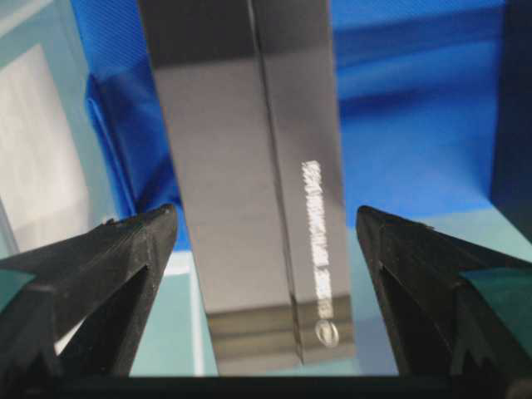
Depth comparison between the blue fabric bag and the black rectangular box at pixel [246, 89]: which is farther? The blue fabric bag.
